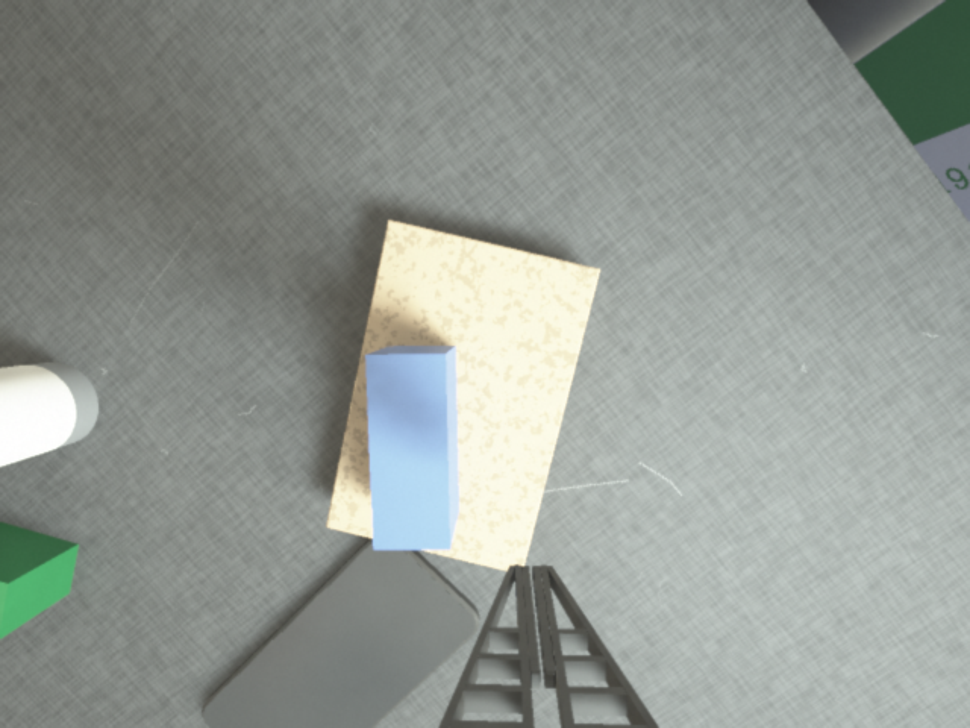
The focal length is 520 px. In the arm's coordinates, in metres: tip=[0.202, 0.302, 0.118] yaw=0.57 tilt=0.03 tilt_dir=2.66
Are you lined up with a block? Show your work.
Block: pixel (413, 446)
Going straight down, the gripper lands at: (521, 471)
Error right in the image ≈ -0.044 m
Error up in the image ≈ 0.024 m
Image right, in the arm's axes = (cos(yaw), sin(yaw)) = (cos(0.57), sin(0.57)) = (0.842, 0.540)
Image up, in the arm's axes = (-sin(yaw), cos(yaw)) = (-0.540, 0.842)
Move = error right × image right + error up × image up = -0.044 × (0.842, 0.540) + 0.024 × (-0.540, 0.842) = (-0.050, -0.004) m
Target = tip + move = (0.202, 0.302) + (-0.050, -0.004) = (0.152, 0.298) m
Distance to move = √((-0.050)² + (-0.004)²) = 0.050 m
Lined up (within 0.02 m)? 0.050 ≥ 0.02, so no
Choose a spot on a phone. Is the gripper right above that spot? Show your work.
Phone: pixel (350, 648)
Going straight down, the gripper lands at: (521, 471)
Error right in the image ≈ -0.090 m
Error up in the image ≈ -0.106 m
Image right, in the arm's axes = (cos(yaw), sin(yaw)) = (cos(0.57), sin(0.57)) = (0.842, 0.540)
Image up, in the arm's axes = (-sin(yaw), cos(yaw)) = (-0.540, 0.842)
Move = error right × image right + error up × image up = -0.090 × (0.842, 0.540) + (-0.106) × (-0.540, 0.842) = (-0.019, -0.138) m
Target = tip + move = (0.202, 0.302) + (-0.019, -0.138) = (0.183, 0.164) m
Distance to move = √((-0.019)² + (-0.138)²) = 0.139 m
Lined up (within 0.02 m)? 0.139 ≥ 0.02, so no
